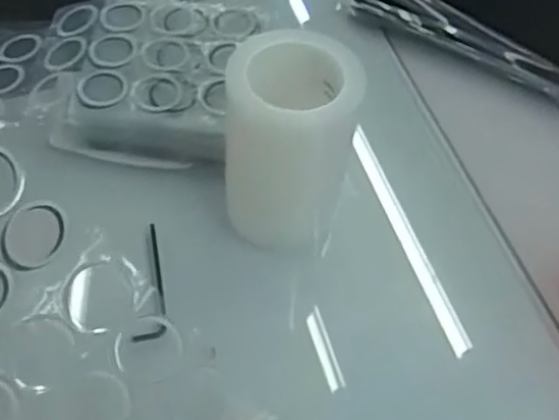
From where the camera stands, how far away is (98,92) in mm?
706

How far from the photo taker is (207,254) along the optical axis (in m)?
0.75

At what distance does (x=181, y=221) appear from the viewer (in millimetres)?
750

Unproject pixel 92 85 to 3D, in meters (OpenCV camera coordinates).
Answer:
(-0.197, -0.131, 0.709)

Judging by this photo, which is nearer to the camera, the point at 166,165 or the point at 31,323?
the point at 31,323

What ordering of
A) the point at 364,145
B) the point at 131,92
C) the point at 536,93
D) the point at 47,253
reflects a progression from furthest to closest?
the point at 536,93 → the point at 131,92 → the point at 364,145 → the point at 47,253

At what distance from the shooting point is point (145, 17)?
76.6cm

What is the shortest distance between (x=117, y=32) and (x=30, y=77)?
4.46 inches

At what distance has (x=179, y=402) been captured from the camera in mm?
522

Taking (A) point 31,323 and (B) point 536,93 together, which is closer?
(A) point 31,323

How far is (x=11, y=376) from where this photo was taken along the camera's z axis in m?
0.50

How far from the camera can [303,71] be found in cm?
59.8

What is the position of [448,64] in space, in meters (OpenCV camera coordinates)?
(0.209, -0.180, 0.852)

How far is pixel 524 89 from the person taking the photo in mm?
811

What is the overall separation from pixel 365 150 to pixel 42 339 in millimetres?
313

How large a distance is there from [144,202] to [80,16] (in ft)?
0.75

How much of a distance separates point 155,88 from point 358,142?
9.35 inches

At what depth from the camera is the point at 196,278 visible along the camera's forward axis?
2.508 ft

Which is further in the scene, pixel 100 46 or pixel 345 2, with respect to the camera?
pixel 345 2

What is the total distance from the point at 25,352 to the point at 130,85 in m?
0.31

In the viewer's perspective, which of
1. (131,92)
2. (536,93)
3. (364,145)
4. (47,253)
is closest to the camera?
(47,253)

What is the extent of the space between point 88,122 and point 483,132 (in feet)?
1.54

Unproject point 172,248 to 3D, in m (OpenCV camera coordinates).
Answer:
(-0.119, 0.042, 0.760)
